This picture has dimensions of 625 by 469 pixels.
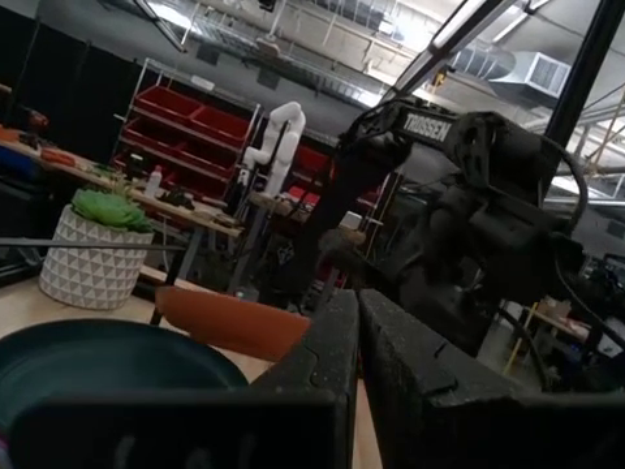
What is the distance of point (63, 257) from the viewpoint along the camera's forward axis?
0.620m

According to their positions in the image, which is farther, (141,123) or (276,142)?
(141,123)

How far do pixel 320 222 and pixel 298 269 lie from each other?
0.310ft

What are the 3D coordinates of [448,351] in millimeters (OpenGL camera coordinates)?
(23, -20, -70)

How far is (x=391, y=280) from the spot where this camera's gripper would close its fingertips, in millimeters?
301

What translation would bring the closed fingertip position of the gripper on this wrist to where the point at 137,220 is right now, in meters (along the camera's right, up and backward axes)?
(-0.281, 0.041, -0.542)

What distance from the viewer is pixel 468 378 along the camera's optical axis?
0.061m

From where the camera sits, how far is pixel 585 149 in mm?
3798

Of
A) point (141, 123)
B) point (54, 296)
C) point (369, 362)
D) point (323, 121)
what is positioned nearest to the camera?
point (369, 362)

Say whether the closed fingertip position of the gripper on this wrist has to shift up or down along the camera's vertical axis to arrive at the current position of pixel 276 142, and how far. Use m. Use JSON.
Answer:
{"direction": "up", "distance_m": 0.613}

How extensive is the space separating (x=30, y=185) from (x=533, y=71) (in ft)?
11.794

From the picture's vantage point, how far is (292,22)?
4.150 meters

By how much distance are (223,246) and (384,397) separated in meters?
3.007

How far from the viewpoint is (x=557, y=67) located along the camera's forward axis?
3.196 metres

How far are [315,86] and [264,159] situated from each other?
6.979 feet

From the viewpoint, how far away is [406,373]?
67mm

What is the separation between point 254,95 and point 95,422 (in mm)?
4742

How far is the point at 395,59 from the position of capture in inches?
164.72

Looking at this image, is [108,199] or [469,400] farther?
[108,199]

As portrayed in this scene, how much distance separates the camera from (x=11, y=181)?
8.310 feet

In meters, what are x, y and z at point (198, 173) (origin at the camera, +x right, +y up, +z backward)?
(-0.925, 0.493, -3.461)

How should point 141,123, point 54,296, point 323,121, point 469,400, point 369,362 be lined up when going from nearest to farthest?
point 469,400, point 369,362, point 54,296, point 141,123, point 323,121

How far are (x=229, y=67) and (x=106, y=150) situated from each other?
166.8 centimetres

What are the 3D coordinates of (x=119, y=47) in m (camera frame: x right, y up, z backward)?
(-1.935, 1.872, -4.266)

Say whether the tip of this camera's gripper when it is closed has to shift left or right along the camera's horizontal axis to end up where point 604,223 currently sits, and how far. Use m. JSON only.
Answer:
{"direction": "right", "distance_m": 3.152}

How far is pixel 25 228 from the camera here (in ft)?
8.256

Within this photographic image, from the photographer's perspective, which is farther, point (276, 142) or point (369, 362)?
point (276, 142)
